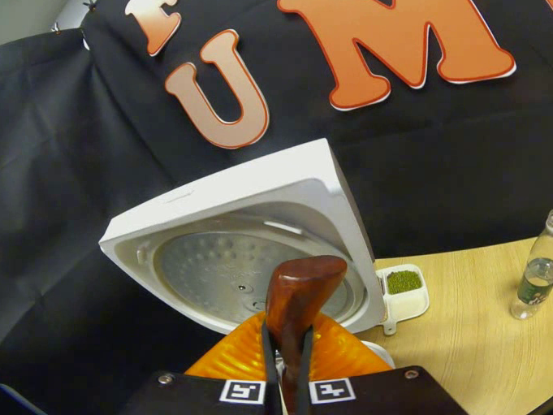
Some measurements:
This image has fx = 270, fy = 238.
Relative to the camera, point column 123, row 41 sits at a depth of 57.5 cm.
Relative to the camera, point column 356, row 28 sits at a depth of 33.9 cm.
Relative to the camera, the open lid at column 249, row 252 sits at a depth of 18.7 cm.
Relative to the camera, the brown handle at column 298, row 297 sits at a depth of 9.4 cm.
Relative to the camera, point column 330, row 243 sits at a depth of 16.3 cm.
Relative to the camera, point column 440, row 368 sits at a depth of 27.0 cm.
